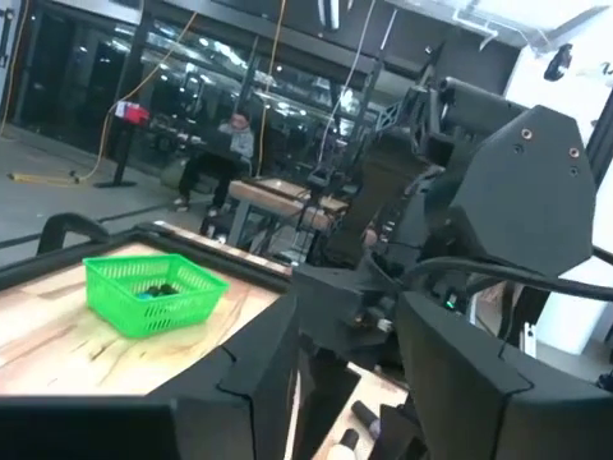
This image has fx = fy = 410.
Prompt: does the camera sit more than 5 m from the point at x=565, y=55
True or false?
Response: false

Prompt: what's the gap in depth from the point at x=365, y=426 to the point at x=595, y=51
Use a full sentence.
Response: Relative to the point at x=365, y=426, the point at x=595, y=51 is further back by 3.14 m.

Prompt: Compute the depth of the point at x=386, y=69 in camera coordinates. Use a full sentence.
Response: The point at x=386, y=69 appears at a camera distance of 4.30 m.

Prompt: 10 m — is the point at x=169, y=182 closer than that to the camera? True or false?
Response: true

